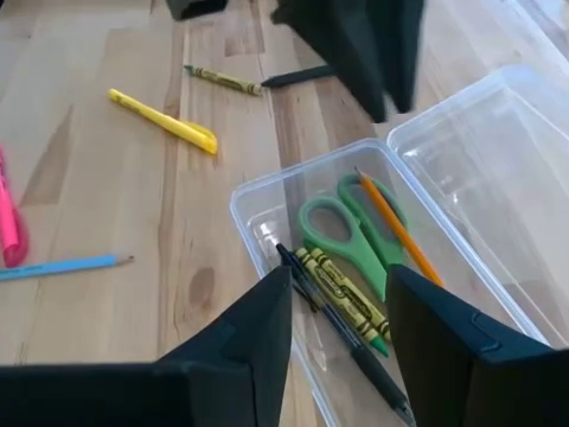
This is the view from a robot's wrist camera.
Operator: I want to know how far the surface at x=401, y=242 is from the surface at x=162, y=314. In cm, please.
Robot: 17.3 cm.
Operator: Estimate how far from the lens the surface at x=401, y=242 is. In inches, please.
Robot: 10.8 in.
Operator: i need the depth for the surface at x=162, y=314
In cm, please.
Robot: 26.0 cm.
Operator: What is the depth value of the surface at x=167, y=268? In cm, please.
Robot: 27.9 cm.
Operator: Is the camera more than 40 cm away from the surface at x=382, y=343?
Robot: No.
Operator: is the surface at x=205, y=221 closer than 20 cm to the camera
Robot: No.
